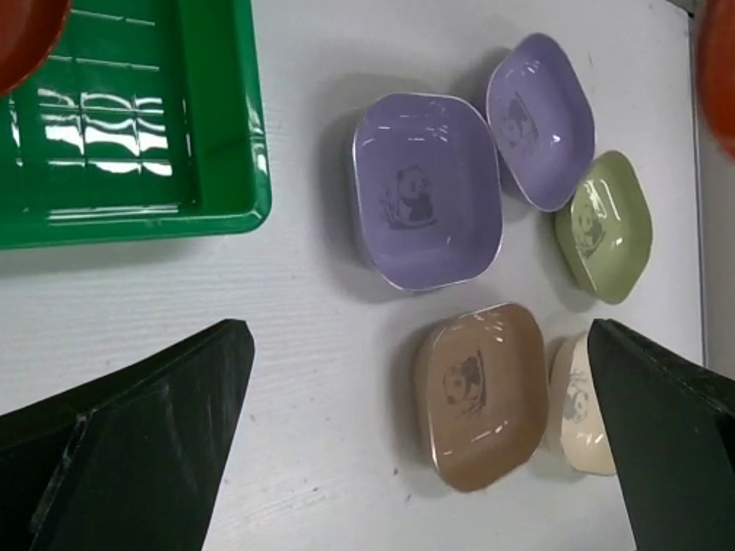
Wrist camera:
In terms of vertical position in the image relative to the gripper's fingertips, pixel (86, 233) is further up.
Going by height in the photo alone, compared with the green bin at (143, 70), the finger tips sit lower.
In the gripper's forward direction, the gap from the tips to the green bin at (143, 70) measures 0.206 m.
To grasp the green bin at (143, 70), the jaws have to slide left.
